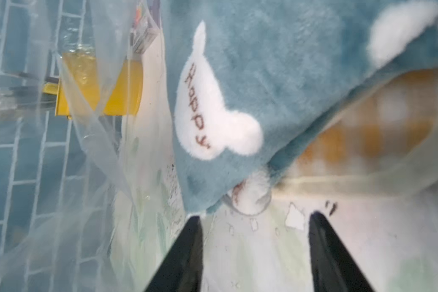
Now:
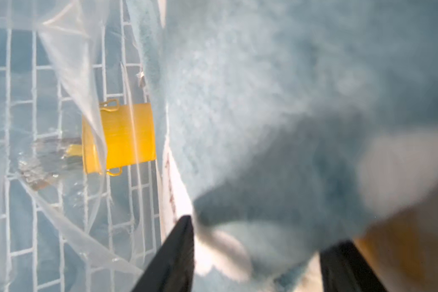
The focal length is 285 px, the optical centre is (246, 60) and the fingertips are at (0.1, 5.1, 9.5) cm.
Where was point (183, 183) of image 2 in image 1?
[215, 80]
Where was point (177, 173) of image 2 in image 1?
[209, 74]
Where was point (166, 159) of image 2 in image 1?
[189, 70]
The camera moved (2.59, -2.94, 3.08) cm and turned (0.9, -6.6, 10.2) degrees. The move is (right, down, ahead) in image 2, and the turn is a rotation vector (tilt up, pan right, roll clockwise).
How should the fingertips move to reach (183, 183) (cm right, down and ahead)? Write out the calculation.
In image 1: (215, 80)
Lens distortion: small
Without the rotation = (215, 80) rotated by (-0.9, 6.6, -10.2) degrees = (252, 87)
Parallax in y = 87 - 183 = -96 px
Pixels from centre = 87 - 60 = 27 px
Depth = (focal length · move down - pixels from centre · move ahead) / parallax = (285 · (-2.94) - 27 · 3.08) / (-96) = (-837.9 - 83.16) / (-96) = -921.06 / (-96) = 9.6 cm
Right of the camera ≈ -2.1 cm
Down from the camera ≈ 3.9 cm
From the fingertips = (right, down, depth) - fingertips = (-2.1, 3.9, 9.6) - (0.1, 5.1, 9.5) = (-2.2, -1.2, 0.1) cm
Between the fingers? maybe
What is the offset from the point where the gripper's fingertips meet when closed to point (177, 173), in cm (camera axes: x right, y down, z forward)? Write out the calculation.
In image 1: (209, 74)
Lens distortion: small
Without the rotation = (209, 74) rotated by (-0.9, 6.6, -10.2) degrees = (245, 82)
Parallax in y = 82 - 173 = -91 px
Pixels from centre = 82 - 60 = 22 px
Depth = (focal length · move down - pixels from centre · move ahead) / parallax = (285 · (-2.94) - 22 · 3.08) / (-91) = (-837.9 - 67.76) / (-91) = -905.66 / (-91) = 10.0 cm
Right of the camera ≈ -2.4 cm
Down from the camera ≈ 3.7 cm
From the fingertips = (right, down, depth) - fingertips = (-2.4, 3.7, 10.0) - (0.1, 5.1, 9.5) = (-2.5, -1.4, 0.5) cm
Between the fingers? maybe
